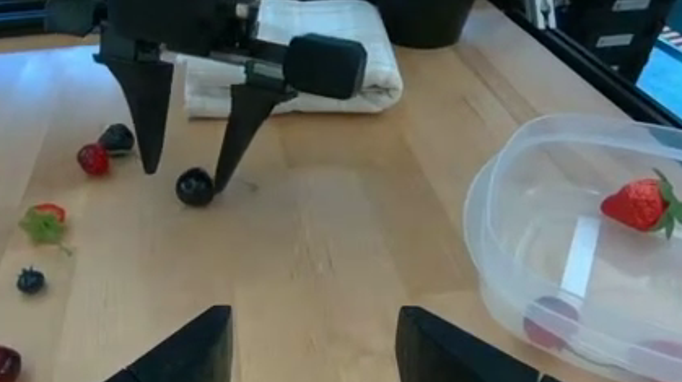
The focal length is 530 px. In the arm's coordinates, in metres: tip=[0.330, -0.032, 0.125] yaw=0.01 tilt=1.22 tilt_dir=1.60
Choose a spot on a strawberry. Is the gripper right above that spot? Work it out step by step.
Strawberry: pixel (645, 202)
Spot straight below the gripper: below the picture
Gap right in the picture ≈ 0.199 m
Gap up in the picture ≈ 0.170 m
Picture right, in the arm's axes = (cos(yaw), sin(yaw)) = (cos(0.01), sin(0.01)) = (1.000, 0.010)
Picture up, in the arm's axes = (-sin(yaw), cos(yaw)) = (-0.010, 1.000)
Move = gap right × picture right + gap up × picture up = 0.199 × (1.000, 0.010) + 0.170 × (-0.010, 1.000) = (0.197, 0.172) m
New position = tip + move = (0.330, -0.032) + (0.197, 0.172) = (0.527, 0.140) m
Distance to move = √(0.197² + 0.172²) = 0.262 m
Lined up (within 0.02 m)? 0.262 ≥ 0.02, so no
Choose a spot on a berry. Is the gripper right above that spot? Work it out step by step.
Berry: pixel (196, 187)
Spot straight below the gripper: below the picture
Gap right in the picture ≈ -0.063 m
Gap up in the picture ≈ 0.211 m
Picture right, in the arm's axes = (cos(yaw), sin(yaw)) = (cos(0.01), sin(0.01)) = (1.000, 0.010)
Picture up, in the arm's axes = (-sin(yaw), cos(yaw)) = (-0.010, 1.000)
Move = gap right × picture right + gap up × picture up = -0.063 × (1.000, 0.010) + 0.211 × (-0.010, 1.000) = (-0.065, 0.210) m
New position = tip + move = (0.330, -0.032) + (-0.065, 0.210) = (0.265, 0.178) m
Distance to move = √((-0.065)² + 0.210²) = 0.220 m
Lined up (within 0.02 m)? 0.220 ≥ 0.02, so no
